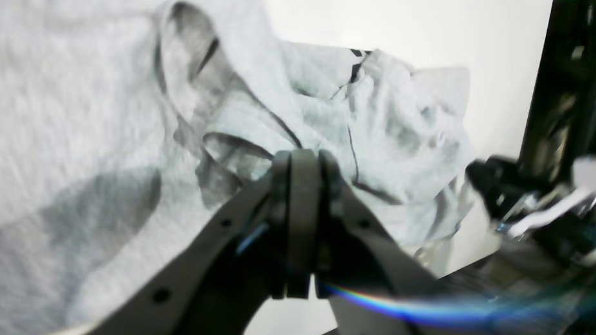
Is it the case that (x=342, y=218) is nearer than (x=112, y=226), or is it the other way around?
(x=342, y=218)

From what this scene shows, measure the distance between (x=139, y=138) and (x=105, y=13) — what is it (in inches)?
2.42

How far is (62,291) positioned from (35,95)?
100mm

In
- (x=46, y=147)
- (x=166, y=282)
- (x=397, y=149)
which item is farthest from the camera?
(x=397, y=149)

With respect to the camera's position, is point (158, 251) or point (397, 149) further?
point (397, 149)

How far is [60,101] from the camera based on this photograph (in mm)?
169

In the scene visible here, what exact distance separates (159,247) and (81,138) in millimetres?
75

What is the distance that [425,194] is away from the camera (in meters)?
0.329

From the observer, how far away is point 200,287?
6.8 centimetres

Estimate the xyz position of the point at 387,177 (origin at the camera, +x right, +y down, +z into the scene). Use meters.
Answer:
(0.075, 0.009, 0.290)

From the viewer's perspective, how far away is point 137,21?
178mm

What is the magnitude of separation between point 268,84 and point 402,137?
134 millimetres

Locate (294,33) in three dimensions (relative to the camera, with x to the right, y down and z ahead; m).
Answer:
(-0.002, -0.092, 0.242)

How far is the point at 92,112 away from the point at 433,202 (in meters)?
0.305

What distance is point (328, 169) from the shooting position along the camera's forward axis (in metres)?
0.108

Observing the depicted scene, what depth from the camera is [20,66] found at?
0.522 ft

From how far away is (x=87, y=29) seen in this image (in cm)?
16.9

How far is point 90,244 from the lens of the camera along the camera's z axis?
0.612 feet

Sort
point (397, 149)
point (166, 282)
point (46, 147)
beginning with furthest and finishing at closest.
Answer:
point (397, 149), point (46, 147), point (166, 282)

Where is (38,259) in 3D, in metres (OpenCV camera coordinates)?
(-0.126, 0.045, 0.170)

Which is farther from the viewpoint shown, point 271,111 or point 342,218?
point 271,111

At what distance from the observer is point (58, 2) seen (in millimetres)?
162

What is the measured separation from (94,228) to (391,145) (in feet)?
0.708
